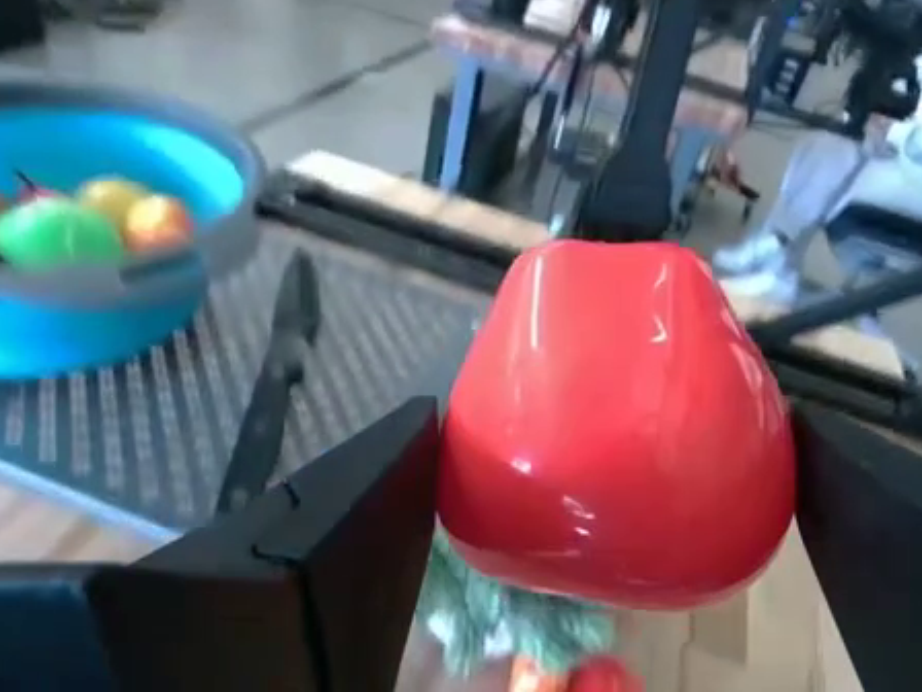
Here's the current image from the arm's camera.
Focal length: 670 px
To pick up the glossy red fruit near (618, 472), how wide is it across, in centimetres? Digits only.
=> 4.8
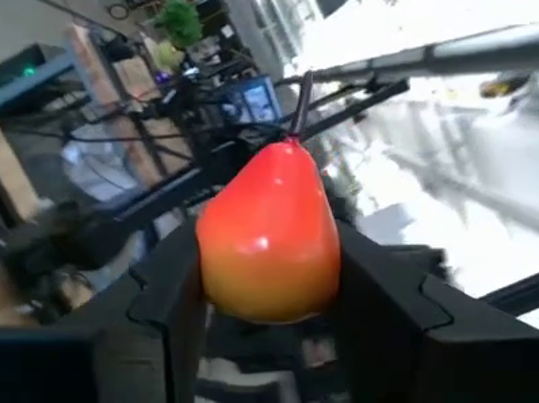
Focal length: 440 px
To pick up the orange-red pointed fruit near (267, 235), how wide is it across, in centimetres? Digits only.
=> 2.7
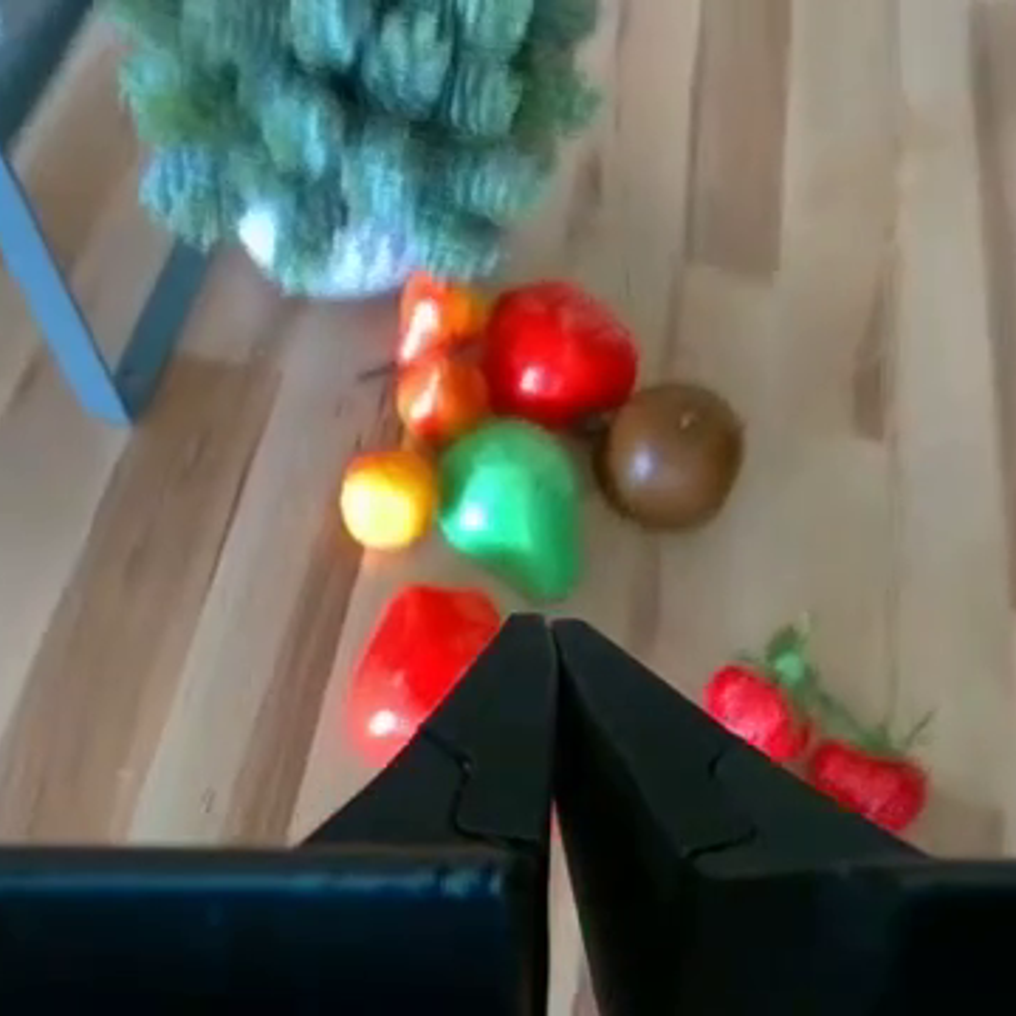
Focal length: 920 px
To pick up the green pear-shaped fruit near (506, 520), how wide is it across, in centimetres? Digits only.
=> 4.3
